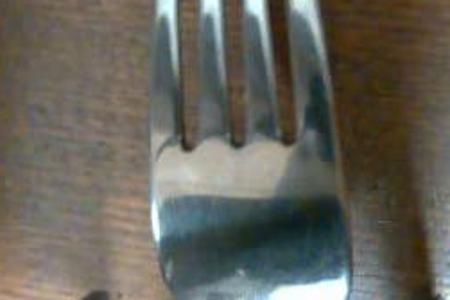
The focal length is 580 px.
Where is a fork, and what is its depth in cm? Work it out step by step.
Pixel: (250, 207)
Endpoints: (152, 172), (337, 154)
Size in the image = sqrt((337 - 152)^2 + (172 - 154)^2) = 186 px
True size ≈ 2.5 cm
Depth = focal length * true size / size in the image = 580 * 2.5 / 186 = 7.8 cm
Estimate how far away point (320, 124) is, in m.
0.076
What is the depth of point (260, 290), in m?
0.077
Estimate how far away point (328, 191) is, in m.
0.076
